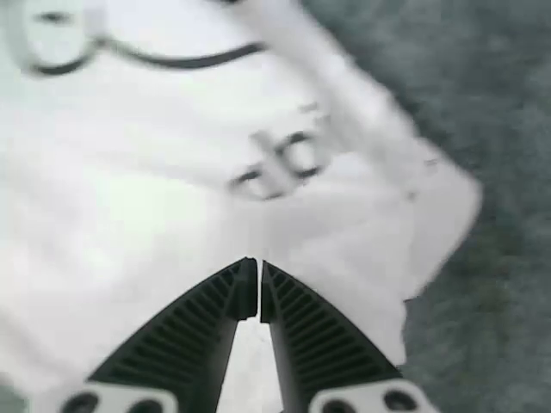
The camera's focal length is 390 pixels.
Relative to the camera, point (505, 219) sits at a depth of 16 cm.
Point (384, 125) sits 15 cm from the camera.
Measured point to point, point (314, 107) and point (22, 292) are 14 cm apart.
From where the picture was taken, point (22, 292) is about 16 cm away.
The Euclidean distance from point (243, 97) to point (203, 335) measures 9 cm.
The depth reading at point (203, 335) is 9 cm.
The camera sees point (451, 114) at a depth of 15 cm.
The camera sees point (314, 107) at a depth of 15 cm.
